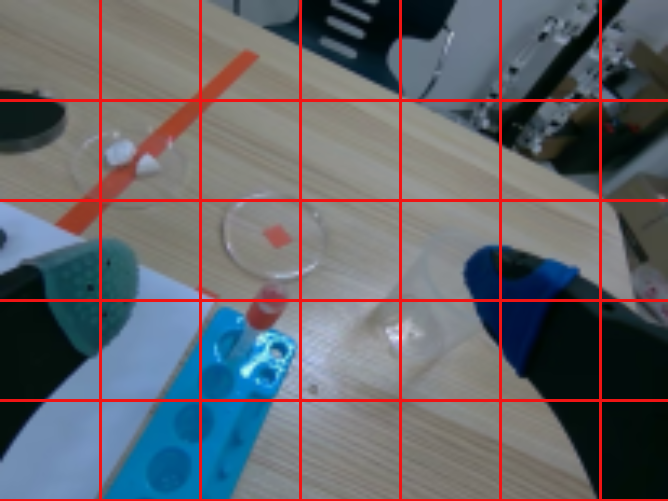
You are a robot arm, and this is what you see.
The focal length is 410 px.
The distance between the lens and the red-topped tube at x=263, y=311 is 16.1cm.
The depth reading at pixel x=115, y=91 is 39.3cm.
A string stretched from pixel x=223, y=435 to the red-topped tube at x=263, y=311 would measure 7.4cm.
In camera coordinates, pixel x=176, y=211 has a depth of 34.0cm.
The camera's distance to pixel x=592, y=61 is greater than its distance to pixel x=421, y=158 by 96.9cm.
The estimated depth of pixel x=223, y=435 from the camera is 19.1cm.
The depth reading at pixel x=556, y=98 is 158.1cm.
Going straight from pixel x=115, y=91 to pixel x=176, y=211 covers 15.7cm.
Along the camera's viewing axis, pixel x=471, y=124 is 161.7cm out.
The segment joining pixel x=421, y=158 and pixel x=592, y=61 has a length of 138.6cm.
